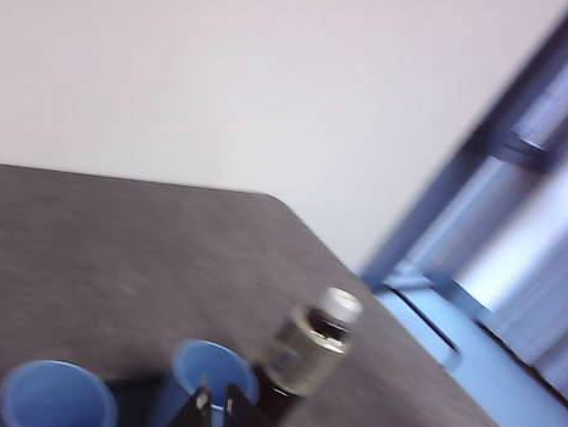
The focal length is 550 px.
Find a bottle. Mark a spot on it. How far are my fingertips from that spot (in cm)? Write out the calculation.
Where the fingertips would meet: pixel (222, 403), depth ≈ 12.3 cm
Bottle: pixel (312, 339), depth ≈ 54.5 cm
Ahead = object depth − fingertip depth = 54.5 − 12.3 = 42.2 cm
Right of the fingertips ≈ 9.3 cm
Down from the fingertips ≈ 3.9 cm
Distance = √(ahead² + right² + down²) = √(42.2² + 9.3² + 3.9²) = 43.4 cm
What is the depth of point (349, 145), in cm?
133.7
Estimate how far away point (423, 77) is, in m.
1.313
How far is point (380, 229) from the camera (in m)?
1.786
